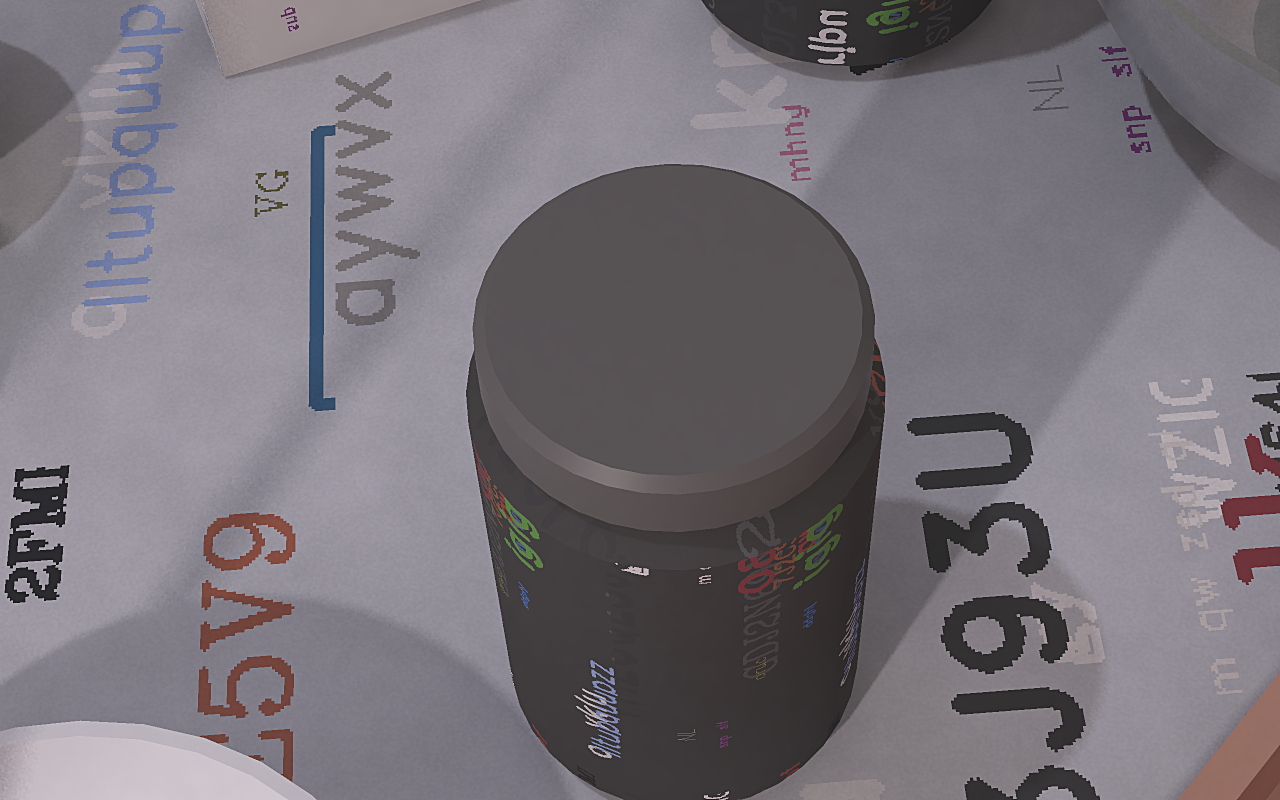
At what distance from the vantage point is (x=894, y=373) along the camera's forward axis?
0.48m

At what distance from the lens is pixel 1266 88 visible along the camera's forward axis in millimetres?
437

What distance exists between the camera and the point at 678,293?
1.161 feet

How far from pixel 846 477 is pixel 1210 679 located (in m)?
0.12

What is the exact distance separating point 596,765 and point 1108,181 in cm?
18.4

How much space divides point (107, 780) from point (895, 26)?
23.6 cm

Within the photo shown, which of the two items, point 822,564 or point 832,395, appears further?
point 822,564

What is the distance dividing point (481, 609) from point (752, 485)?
0.431ft

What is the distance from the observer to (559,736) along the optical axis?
1.383 feet

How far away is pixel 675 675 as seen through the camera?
0.38m

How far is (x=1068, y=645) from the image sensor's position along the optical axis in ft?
1.48

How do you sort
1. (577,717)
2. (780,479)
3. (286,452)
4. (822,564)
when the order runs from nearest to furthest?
1. (780,479)
2. (822,564)
3. (577,717)
4. (286,452)

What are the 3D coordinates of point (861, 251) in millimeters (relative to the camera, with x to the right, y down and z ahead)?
(48, -32, 503)

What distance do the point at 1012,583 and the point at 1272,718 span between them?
0.08 m

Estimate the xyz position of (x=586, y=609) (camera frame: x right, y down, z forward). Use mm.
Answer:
(-9, 33, 368)

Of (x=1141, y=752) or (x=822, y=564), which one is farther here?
(x=1141, y=752)

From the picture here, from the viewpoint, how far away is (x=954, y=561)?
0.46 m

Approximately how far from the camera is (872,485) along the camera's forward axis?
0.37 m

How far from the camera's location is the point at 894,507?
1.534ft

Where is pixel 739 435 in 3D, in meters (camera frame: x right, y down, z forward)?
(0.015, 0.005, 0.339)

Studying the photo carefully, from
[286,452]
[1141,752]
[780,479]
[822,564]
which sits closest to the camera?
[780,479]

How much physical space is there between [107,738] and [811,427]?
0.15m

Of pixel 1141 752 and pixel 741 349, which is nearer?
pixel 741 349
